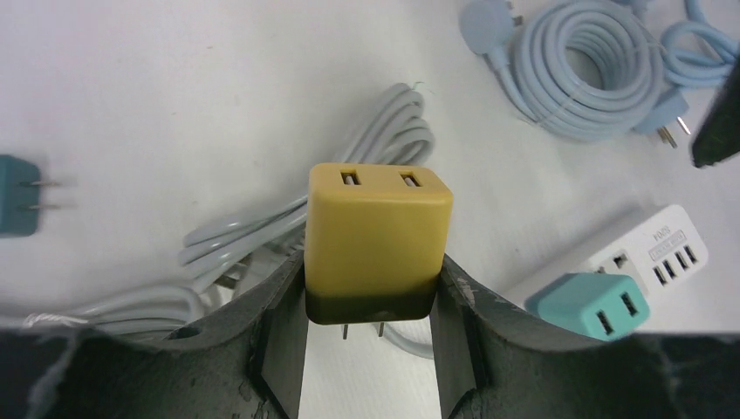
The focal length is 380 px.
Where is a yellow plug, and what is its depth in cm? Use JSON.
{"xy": [379, 205], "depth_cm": 10.3}
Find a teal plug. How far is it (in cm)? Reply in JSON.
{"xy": [589, 303], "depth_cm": 18.5}
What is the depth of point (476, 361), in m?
0.08
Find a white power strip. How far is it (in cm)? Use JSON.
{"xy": [651, 248], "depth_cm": 25.2}
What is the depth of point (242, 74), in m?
0.24
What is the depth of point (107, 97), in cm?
22.6
